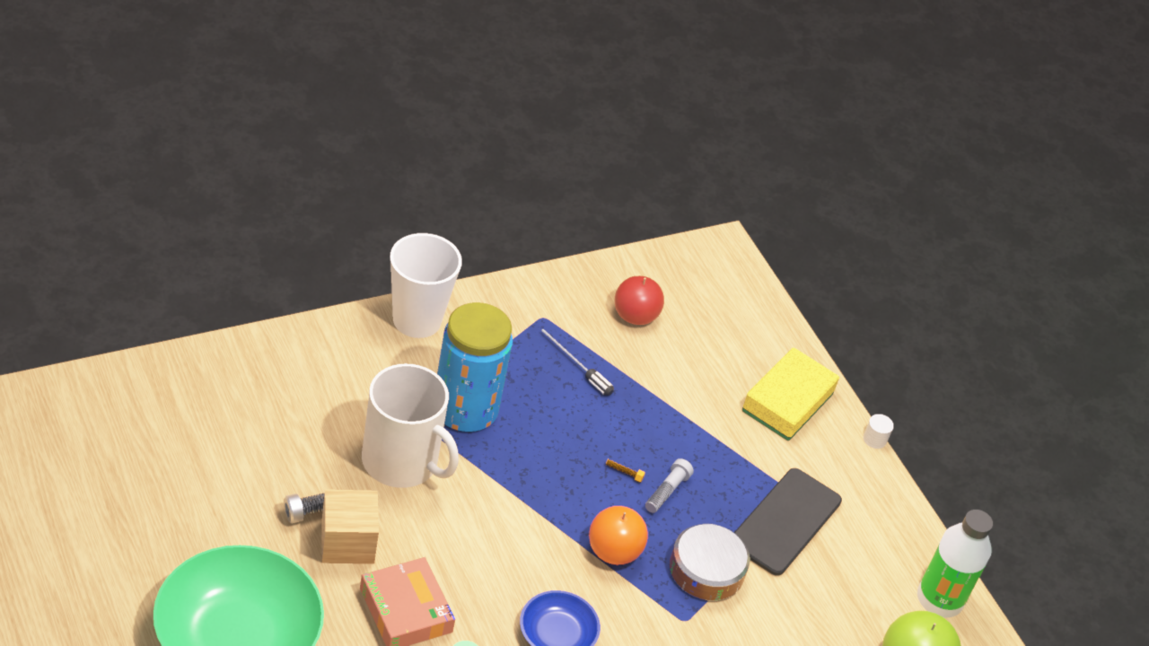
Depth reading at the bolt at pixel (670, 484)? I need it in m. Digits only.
2.24
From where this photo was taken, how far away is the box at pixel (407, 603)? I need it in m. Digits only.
2.06
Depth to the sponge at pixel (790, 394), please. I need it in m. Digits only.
2.34
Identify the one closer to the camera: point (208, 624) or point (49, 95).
point (208, 624)
